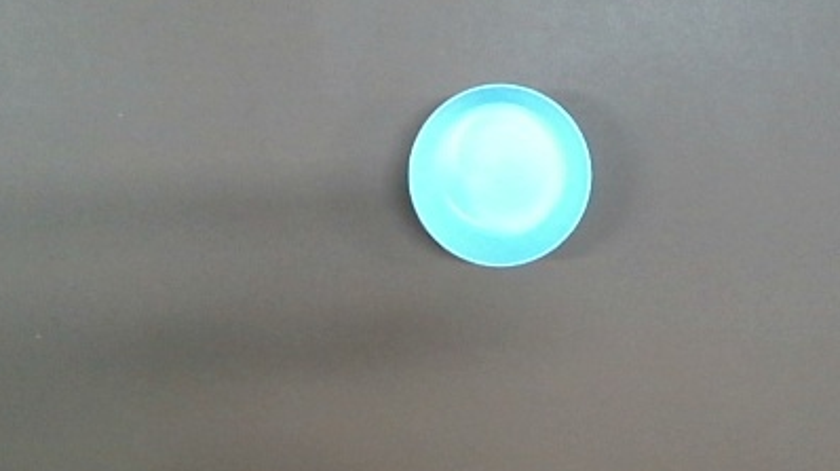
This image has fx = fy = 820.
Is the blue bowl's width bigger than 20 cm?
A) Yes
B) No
B
